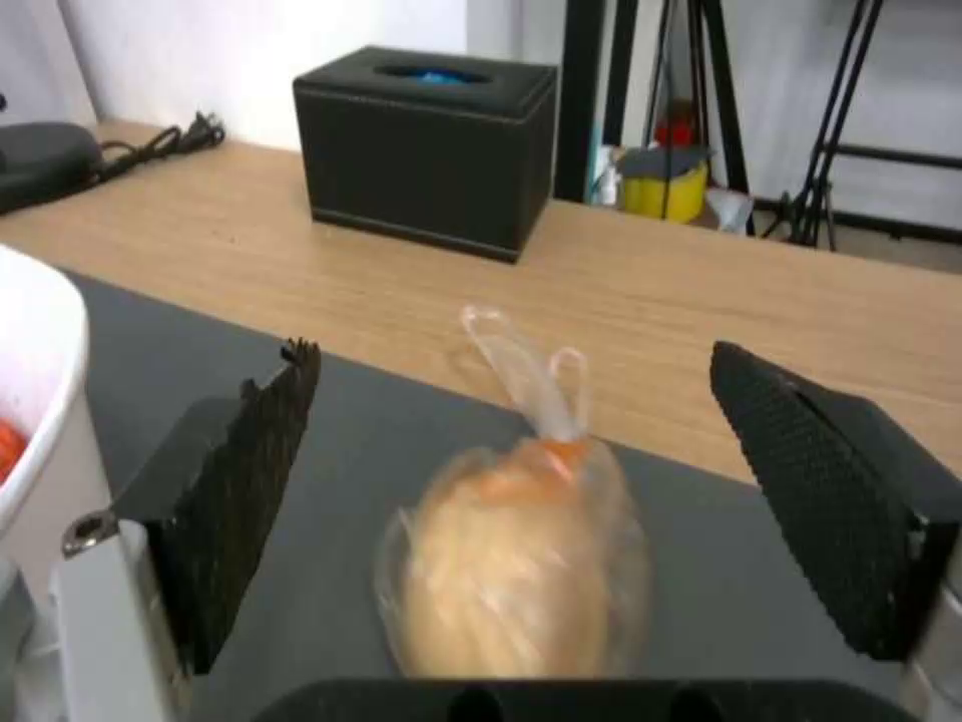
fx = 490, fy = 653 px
Based on the photo, the length of the box is estimated at 8.4 in.
From the lens, the box is about 14.6 in away.
